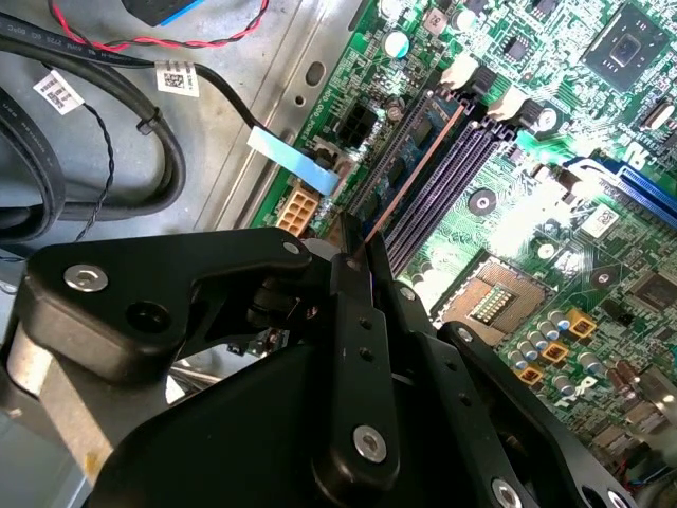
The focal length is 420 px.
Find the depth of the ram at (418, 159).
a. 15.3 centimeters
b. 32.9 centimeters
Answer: a.
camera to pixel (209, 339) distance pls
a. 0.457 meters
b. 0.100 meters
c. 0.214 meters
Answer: b.
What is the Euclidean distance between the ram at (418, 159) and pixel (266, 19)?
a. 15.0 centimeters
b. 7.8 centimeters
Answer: b.
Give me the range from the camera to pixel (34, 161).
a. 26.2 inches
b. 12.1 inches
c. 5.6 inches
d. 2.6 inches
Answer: c.
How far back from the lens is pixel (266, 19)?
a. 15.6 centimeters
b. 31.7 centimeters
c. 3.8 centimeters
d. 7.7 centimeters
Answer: a.
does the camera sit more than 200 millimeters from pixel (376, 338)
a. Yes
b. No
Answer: b.
